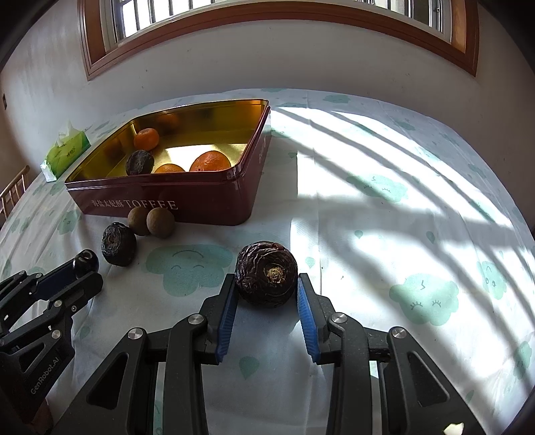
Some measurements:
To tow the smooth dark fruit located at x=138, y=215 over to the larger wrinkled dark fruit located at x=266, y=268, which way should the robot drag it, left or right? Right
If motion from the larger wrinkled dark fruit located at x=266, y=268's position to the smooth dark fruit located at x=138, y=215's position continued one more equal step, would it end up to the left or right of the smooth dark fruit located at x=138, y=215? Left
